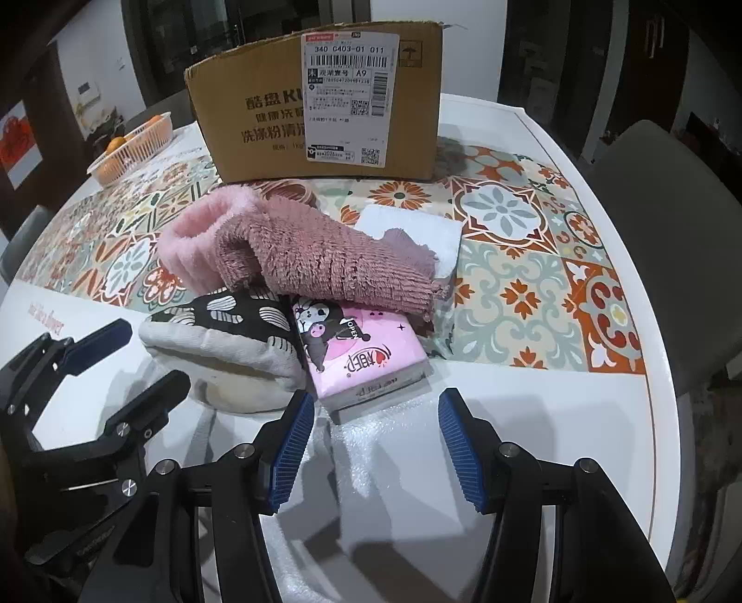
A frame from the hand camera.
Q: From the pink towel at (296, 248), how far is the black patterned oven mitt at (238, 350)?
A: 4.9 cm
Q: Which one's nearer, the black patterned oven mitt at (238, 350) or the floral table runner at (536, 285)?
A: the black patterned oven mitt
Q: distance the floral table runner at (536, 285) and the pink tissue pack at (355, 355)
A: 13.5 cm
